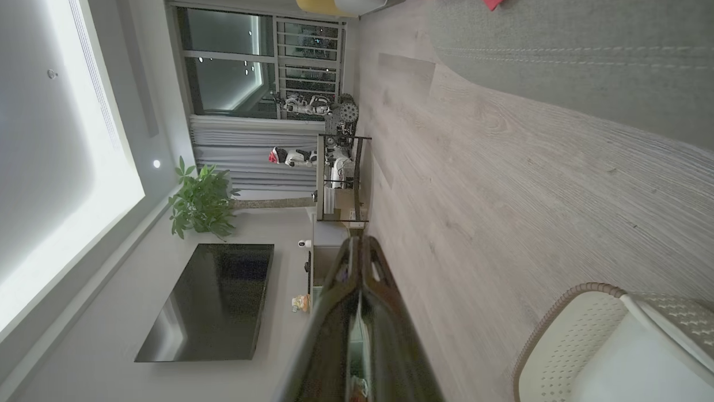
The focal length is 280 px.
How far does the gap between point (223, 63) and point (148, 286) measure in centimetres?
292.3

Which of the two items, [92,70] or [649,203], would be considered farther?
[92,70]

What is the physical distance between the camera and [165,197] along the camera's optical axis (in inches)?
149.93

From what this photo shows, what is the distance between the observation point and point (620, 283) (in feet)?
1.495

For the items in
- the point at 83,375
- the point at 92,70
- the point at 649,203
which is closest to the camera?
the point at 649,203

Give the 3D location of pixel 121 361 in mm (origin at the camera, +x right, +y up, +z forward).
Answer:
(-1638, -1116, 1962)

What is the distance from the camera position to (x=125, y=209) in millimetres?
3165

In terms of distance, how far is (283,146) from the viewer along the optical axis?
392.3cm

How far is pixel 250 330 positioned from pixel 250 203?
4.992 feet

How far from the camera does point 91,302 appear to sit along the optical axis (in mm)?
2377

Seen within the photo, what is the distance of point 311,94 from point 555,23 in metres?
3.757

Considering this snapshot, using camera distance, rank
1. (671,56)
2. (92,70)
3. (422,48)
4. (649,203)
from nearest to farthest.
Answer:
(671,56)
(649,203)
(422,48)
(92,70)

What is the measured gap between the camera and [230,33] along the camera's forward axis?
3.669 metres

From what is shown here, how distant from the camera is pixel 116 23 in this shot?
305.0 centimetres

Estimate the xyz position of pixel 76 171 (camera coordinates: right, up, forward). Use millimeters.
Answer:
(-2700, 285, 2706)

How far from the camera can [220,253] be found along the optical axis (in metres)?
2.813

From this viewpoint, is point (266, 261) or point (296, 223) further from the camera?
point (296, 223)

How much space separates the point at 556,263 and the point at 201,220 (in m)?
3.425

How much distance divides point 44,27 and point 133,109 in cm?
108.8

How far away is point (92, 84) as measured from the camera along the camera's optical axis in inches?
112.54

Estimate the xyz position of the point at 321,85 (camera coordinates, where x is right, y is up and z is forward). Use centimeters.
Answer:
(-47.7, 156.2, 389.8)

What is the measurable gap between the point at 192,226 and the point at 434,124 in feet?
10.180

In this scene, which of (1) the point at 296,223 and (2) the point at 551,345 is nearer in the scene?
(2) the point at 551,345
